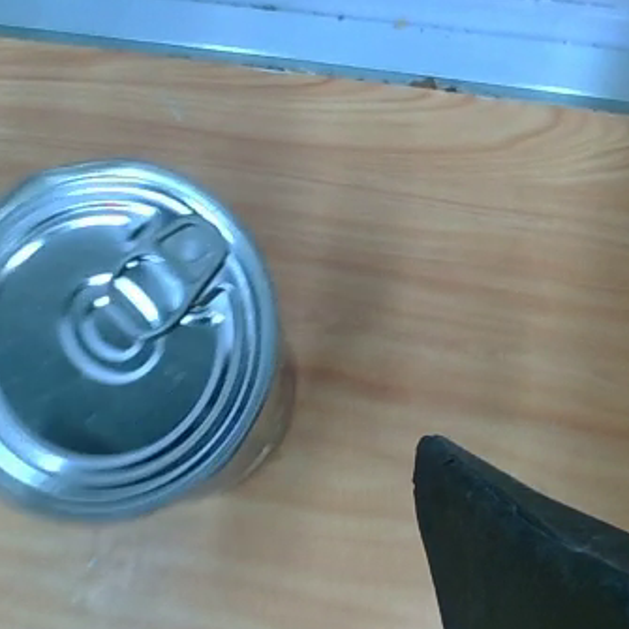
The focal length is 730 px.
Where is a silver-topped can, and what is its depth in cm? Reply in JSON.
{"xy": [106, 340], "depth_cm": 17.1}
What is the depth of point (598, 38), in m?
0.29
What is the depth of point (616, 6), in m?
0.27
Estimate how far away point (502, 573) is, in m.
0.10
